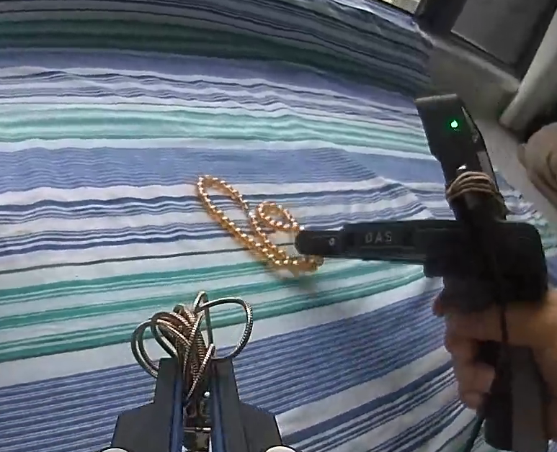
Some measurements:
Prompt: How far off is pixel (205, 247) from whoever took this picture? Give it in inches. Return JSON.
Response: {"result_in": 13.1}

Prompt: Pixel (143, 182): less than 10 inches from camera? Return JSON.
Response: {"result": false}

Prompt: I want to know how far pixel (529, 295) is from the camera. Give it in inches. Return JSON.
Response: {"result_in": 8.5}

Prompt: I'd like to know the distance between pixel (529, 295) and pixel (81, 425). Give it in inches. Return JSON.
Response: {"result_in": 10.0}

